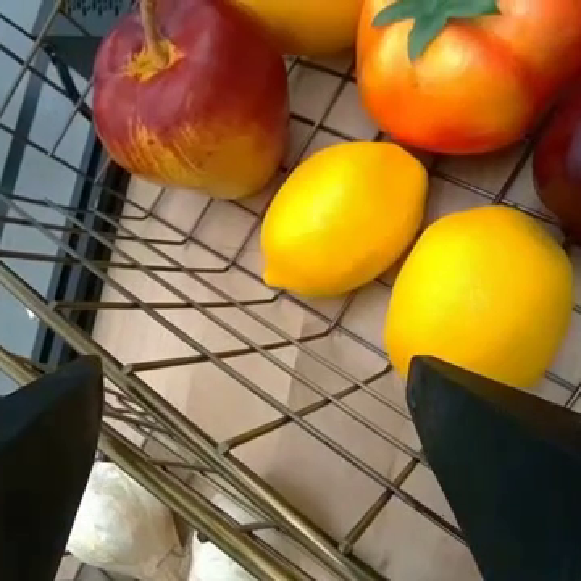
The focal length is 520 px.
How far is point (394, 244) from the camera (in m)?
0.19
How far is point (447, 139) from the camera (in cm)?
17.8
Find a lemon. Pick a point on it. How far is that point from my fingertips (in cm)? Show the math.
Where the fingertips would meet: at (262, 386), depth ~ 11.0 cm
Lemon: at (347, 204), depth ~ 18.5 cm
Ahead = object depth - fingertip depth = 18.5 - 11.0 = 7.5 cm
Right of the fingertips ~ 3.7 cm
Down from the fingertips ~ -5.1 cm
Straight-line distance = sqrt(ahead**2 + right**2 + down**2) = sqrt(7.5**2 + 3.7**2 + (-5.1)**2) = 9.8 cm
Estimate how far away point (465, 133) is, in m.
0.17
